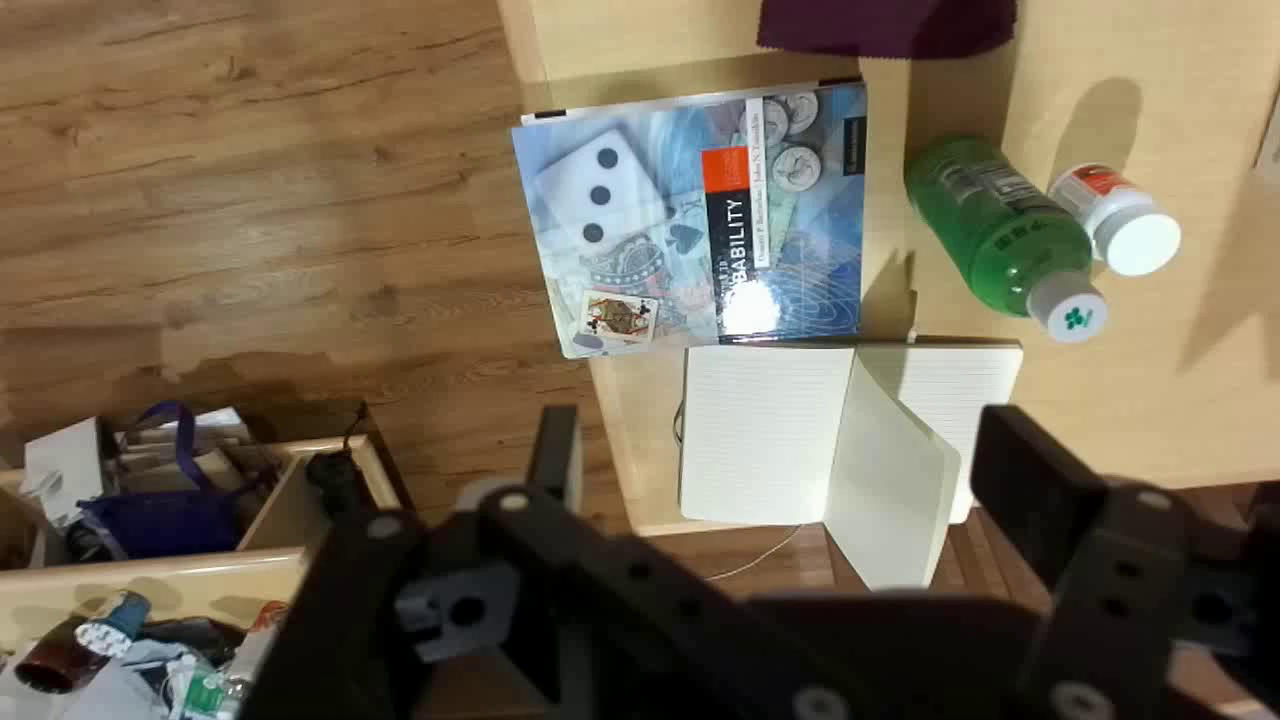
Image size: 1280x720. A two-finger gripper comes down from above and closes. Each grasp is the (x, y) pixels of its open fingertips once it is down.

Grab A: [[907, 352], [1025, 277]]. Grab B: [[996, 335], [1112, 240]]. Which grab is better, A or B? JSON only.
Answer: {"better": "B", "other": "finger_hits_object"}

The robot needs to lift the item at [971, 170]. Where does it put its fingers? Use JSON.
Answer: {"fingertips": [[981, 315], [1123, 250]]}

